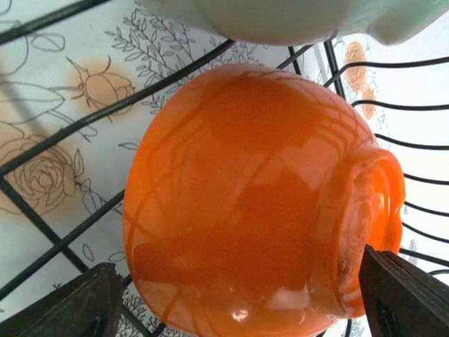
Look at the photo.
Prompt: Does the part of the mint bowl at pixel (300, 17) fall inside the right half of the frame?
Response: yes

Prompt: If the robot was trying to centre the mint bowl at pixel (300, 17), did its aim overshoot to the right?
Response: no

